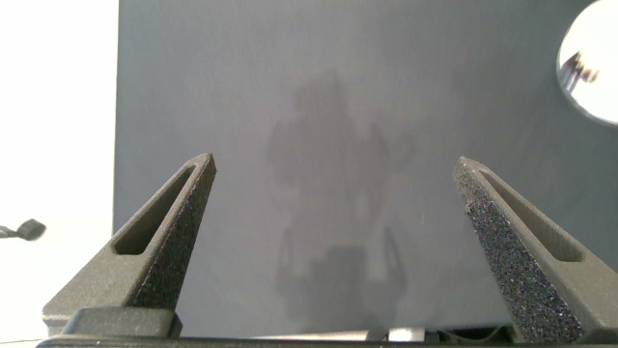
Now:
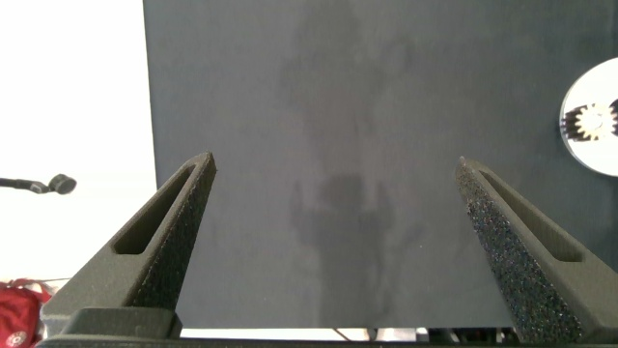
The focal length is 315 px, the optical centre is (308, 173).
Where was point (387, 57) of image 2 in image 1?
[366, 19]
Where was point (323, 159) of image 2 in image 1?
[302, 125]
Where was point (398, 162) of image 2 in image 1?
[387, 124]
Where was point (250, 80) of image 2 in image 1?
[222, 49]
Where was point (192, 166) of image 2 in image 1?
on the gripper
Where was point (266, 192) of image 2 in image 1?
[238, 165]
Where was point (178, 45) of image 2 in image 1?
[148, 20]
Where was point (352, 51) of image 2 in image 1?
[330, 16]
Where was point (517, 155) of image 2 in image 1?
[519, 109]
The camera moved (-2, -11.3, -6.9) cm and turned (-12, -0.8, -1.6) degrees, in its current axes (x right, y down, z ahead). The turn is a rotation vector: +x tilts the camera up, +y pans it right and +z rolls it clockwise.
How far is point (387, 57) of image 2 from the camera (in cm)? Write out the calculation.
In image 1: (366, 19)
Lens distortion: small
Corrected for the turn = (366, 19) rotated by (12, 0.8, 1.6) degrees = (385, -72)
Disparity in y = -72 - 57 = -129 px
Pixels from centre = -72 - 173 = -245 px
Depth = (focal length · move down - pixels from centre · move ahead) / disparity = (315 · (-11.3) - (-245) · (-6.9)) / (-129) = (-3559.5 - 1690.5) / (-129) = -5250 / (-129) = 40.7 cm
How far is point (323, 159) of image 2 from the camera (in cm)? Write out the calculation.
In image 1: (302, 125)
Lens distortion: small
Corrected for the turn = (302, 125) rotated by (12, 0.8, 1.6) degrees = (309, 54)
Disparity in y = 54 - 159 = -105 px
Pixels from centre = 54 - 173 = -119 px
Depth = (focal length · move down - pixels from centre · move ahead) / disparity = (315 · (-11.3) - (-119) · (-6.9)) / (-105) = (-3559.5 - 821.1) / (-105) = -4380.6 / (-105) = 41.7 cm
